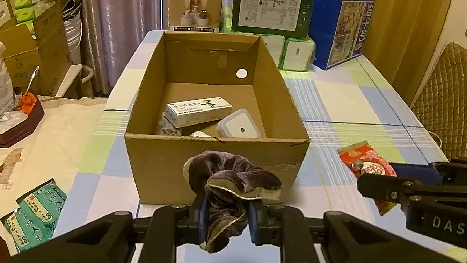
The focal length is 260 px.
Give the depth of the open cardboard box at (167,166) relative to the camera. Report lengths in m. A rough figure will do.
0.31 metres
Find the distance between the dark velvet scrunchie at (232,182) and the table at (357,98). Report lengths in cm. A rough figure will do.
63 centimetres
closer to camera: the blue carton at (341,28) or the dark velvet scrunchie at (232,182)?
the dark velvet scrunchie
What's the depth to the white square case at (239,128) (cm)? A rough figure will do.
44 centimetres
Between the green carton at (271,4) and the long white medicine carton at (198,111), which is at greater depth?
the green carton
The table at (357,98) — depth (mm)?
650 millimetres
